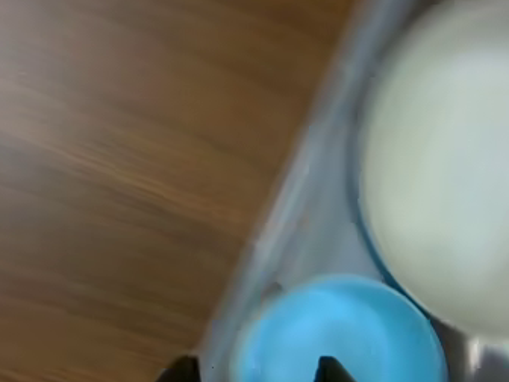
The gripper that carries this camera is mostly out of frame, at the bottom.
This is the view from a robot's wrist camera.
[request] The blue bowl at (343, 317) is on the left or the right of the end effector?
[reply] right
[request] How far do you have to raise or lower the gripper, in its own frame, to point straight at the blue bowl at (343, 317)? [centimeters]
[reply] 13.3 down
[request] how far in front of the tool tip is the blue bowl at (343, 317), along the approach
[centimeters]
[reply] 18.3
